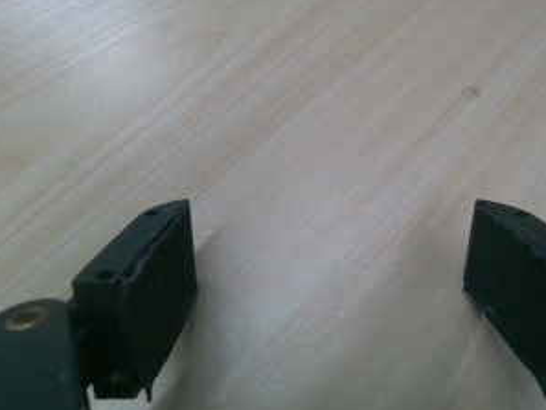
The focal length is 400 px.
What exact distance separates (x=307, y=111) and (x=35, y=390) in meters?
0.108

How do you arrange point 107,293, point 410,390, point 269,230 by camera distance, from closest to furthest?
point 107,293, point 410,390, point 269,230

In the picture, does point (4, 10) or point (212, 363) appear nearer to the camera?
point (212, 363)

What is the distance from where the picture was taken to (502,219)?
0.076 m

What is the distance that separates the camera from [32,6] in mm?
166

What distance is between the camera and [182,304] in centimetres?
8.7

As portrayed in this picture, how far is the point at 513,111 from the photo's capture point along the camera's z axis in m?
0.130

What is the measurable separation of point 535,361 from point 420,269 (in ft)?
0.131

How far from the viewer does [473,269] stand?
0.094 metres

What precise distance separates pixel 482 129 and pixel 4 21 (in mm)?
185

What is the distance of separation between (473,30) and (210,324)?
14.4 centimetres

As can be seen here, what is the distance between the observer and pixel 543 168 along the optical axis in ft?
0.391

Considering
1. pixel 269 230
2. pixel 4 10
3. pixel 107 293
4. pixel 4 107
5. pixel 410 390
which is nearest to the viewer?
pixel 107 293

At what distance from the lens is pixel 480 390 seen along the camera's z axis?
9.1cm

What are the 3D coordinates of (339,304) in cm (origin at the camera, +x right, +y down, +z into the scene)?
(1.7, 2.6, 10.2)

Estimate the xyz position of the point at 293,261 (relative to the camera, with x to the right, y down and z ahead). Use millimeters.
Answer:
(6, 15, 108)

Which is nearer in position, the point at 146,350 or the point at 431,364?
the point at 146,350

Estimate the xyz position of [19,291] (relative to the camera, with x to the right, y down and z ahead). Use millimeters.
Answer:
(-67, 23, 108)

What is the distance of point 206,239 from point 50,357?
0.202 feet

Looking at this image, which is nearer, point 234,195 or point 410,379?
point 410,379

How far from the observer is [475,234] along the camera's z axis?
8.5 centimetres

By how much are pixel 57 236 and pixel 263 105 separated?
7.4 cm

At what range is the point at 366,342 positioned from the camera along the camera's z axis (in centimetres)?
9.8
